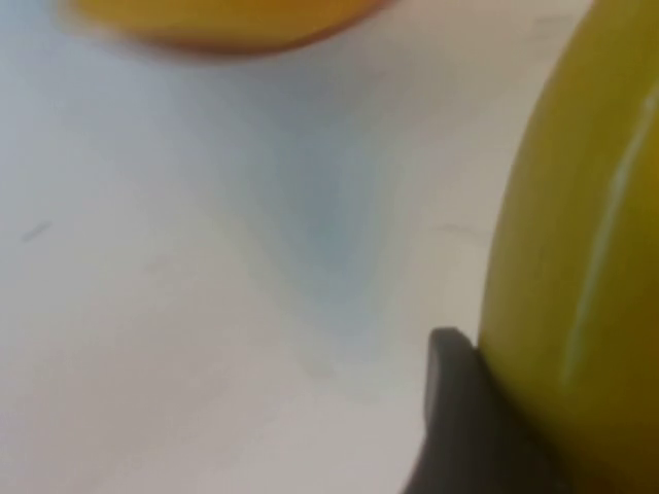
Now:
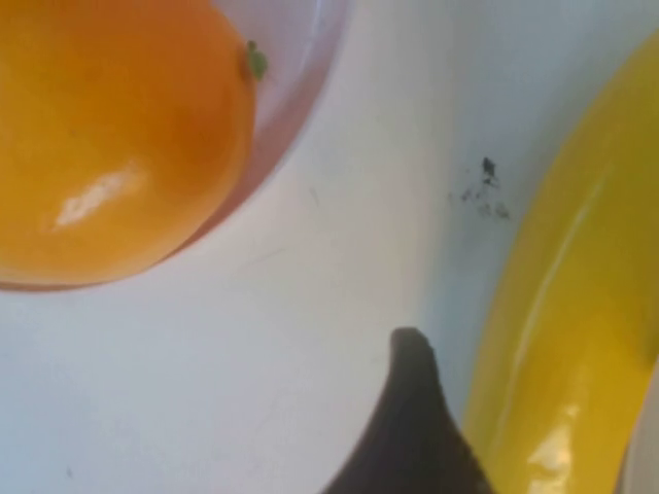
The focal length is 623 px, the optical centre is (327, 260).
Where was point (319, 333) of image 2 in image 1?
[424, 145]
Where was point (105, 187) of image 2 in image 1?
out of view
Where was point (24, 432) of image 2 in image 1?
[147, 216]
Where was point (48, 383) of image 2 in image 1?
[179, 173]
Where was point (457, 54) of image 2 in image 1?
out of view
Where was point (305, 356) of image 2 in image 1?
[411, 162]
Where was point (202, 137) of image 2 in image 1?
out of view
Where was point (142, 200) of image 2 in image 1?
out of view
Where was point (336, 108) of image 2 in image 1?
out of view
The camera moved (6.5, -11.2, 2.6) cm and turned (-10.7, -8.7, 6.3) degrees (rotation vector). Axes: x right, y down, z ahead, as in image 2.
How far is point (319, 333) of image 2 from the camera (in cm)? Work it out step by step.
In image 1: (424, 145)
Lens distortion: small
Corrected for the turn = (424, 145) rotated by (10.7, 8.7, -6.3) degrees = (511, -4)
Disparity in y = -4 - 333 = -337 px
Pixels from centre = -4 - 260 = -264 px
Depth = (focal length · move down - pixels from centre · move ahead) / disparity = (623 · (-11.2) - (-264) · 2.6) / (-337) = (-6977.6 - (-686.4)) / (-337) = -6291.2 / (-337) = 18.7 cm
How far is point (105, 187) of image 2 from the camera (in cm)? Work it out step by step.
In image 1: out of view, so can't triangulate
Depth ≈ 12.6 cm
